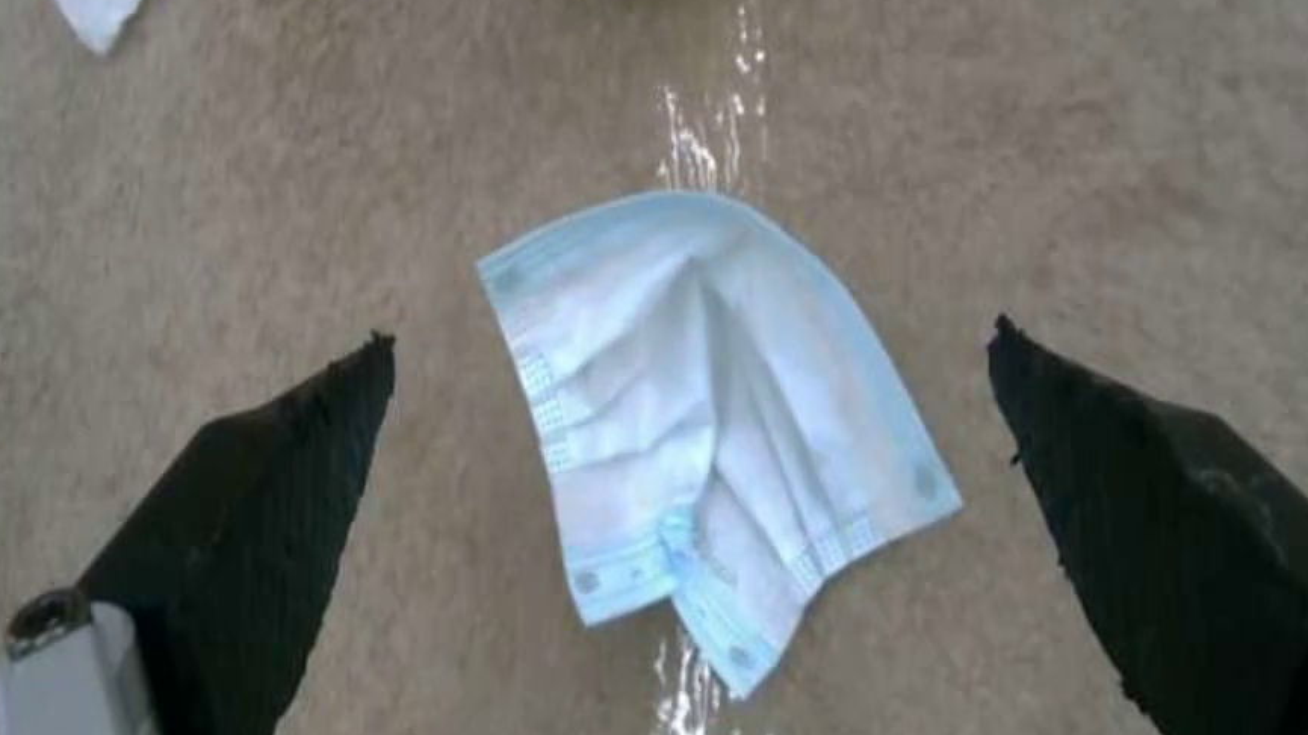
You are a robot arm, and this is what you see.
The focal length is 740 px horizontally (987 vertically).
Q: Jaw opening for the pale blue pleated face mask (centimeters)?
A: Best guess: 10.2cm.
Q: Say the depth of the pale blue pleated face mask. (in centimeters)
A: I'd say 22.1cm.
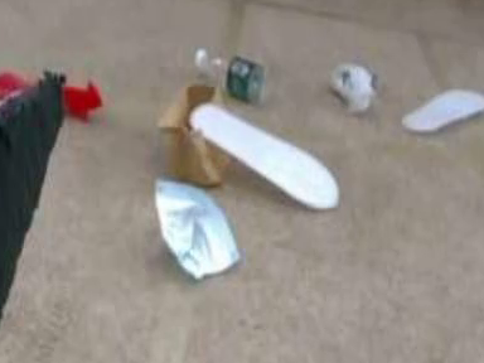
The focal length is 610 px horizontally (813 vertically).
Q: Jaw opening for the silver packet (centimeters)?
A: Best guess: 9.7cm.
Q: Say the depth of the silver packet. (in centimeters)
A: I'd say 88.5cm.
